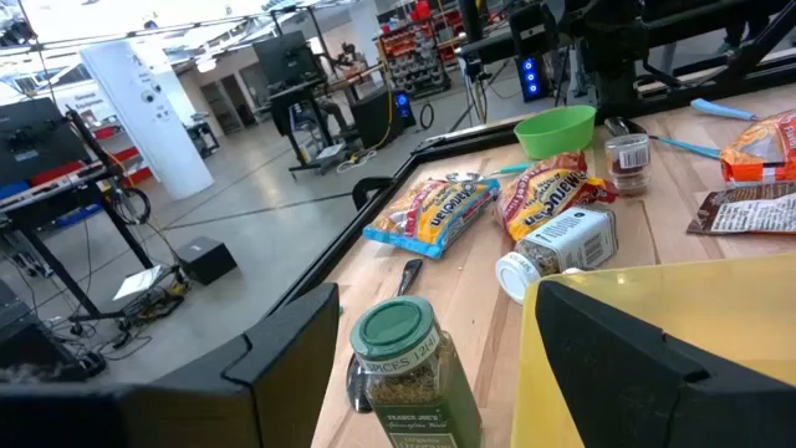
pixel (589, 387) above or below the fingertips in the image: Below.
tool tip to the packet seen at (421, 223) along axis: 34.8 cm.
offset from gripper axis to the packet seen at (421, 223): Right 1.1 cm and down 10.0 cm.
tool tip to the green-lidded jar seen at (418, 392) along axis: 6.5 cm.
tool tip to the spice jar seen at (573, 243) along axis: 20.6 cm.
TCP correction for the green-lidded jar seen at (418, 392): Left 0.2 cm and down 9.1 cm.
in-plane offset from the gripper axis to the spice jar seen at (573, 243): Right 12.9 cm and down 6.7 cm.
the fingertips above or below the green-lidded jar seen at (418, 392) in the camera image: Above.
